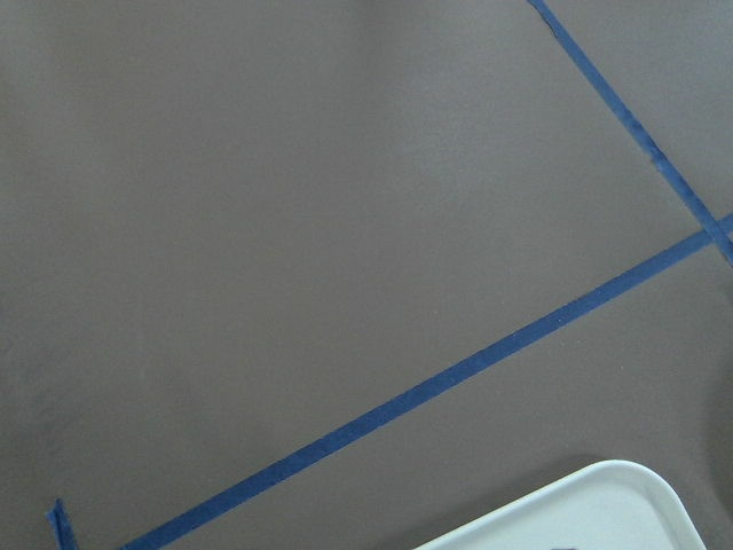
i need the depth for the spot at (561,382)
Use mm. A rough figure will do. Leave out the unit.
295
The spot at (107,224) — depth? Use mm. A rough figure will do. Leave out the unit.
321
What's the distance from my viewpoint to the spot at (657,248)? Use mm. A rough figure will do. Leave out the unit.
317
camera to the spot at (682,361) distance pls
Use mm. A rough figure will do. Leave out the unit.
299
Checking: how far is the spot at (79,391) from my camera right now? Use mm. A rough figure will do. Leave out the unit.
294
Guess how far the spot at (69,345) is from the lens. Use mm. A rough figure will do. Leave out the unit.
301
What's the spatial distance between the spot at (107,224) and the spot at (657,248)? Use mm. A rough figure will do. Leave out the unit.
330
